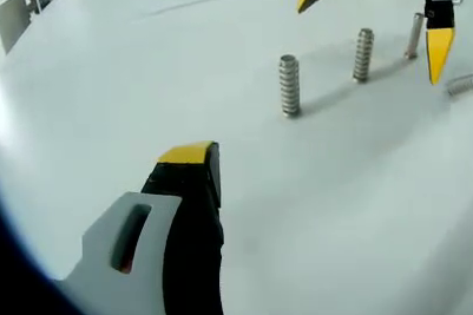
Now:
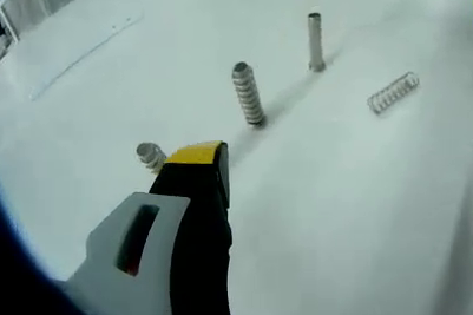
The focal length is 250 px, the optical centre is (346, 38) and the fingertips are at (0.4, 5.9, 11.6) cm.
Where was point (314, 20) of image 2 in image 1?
[418, 18]
